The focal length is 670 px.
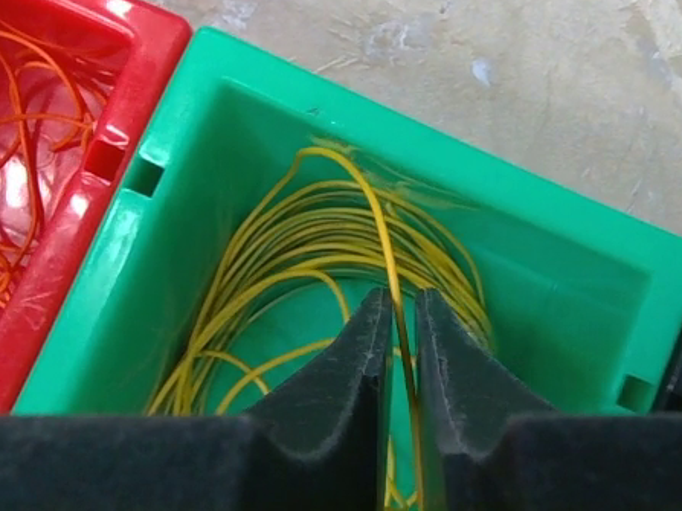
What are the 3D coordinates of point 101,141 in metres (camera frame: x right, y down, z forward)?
(-0.050, -0.024, 0.145)

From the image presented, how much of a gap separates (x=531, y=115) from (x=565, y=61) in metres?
0.022

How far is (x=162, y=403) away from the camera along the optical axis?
0.189m

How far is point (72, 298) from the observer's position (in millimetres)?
142

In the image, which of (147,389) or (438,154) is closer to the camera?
(438,154)

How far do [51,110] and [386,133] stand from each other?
12.8cm

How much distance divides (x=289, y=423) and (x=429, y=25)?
178 millimetres

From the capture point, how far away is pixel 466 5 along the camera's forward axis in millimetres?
220

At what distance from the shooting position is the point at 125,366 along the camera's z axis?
159 millimetres

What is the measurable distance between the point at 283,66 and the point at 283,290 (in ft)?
0.269

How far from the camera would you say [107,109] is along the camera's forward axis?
0.146m

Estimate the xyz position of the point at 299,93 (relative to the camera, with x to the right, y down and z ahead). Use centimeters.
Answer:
(-0.9, -3.4, 14.1)

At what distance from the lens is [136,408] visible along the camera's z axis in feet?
0.575

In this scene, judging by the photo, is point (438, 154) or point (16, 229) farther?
point (16, 229)

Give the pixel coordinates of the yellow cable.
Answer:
(286, 238)

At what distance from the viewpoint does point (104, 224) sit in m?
0.142

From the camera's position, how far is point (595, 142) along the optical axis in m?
0.215

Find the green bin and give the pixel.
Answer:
(545, 252)
